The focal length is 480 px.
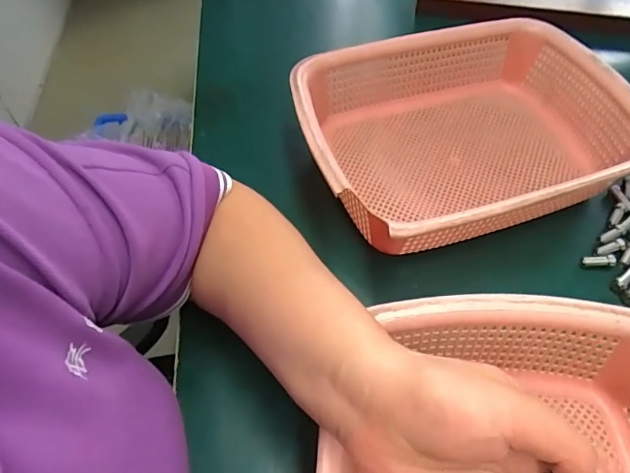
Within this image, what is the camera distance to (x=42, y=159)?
0.241 metres

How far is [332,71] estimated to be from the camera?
44.7 cm

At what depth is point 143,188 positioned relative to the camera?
288 millimetres

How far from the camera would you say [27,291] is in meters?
0.218

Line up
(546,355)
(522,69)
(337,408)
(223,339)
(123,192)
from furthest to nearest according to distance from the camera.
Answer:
(522,69)
(223,339)
(546,355)
(123,192)
(337,408)

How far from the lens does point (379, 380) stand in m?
0.206

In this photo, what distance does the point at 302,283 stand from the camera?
10.66 inches

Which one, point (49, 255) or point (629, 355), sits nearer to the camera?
point (49, 255)

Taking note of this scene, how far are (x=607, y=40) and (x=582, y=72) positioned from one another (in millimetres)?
204

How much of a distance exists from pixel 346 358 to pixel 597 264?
0.281 meters

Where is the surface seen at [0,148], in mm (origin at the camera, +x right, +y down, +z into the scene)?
(-146, -41, 227)

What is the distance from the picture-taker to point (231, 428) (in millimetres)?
330

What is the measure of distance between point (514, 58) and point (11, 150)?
1.485 ft

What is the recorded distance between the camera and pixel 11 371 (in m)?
0.211

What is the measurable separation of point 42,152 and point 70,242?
4.8cm

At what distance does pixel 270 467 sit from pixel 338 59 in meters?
0.340

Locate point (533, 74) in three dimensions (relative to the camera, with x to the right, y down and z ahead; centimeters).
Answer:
(22.9, -16.9, 48.2)

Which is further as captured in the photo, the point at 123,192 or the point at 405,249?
the point at 405,249

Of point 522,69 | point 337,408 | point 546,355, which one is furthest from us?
point 522,69

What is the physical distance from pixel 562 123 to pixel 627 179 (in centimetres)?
8.3

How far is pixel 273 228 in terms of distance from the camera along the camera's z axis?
32.0 centimetres

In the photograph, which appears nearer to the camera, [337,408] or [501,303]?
[337,408]

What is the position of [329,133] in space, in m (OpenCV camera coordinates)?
(0.016, -0.109, 0.496)
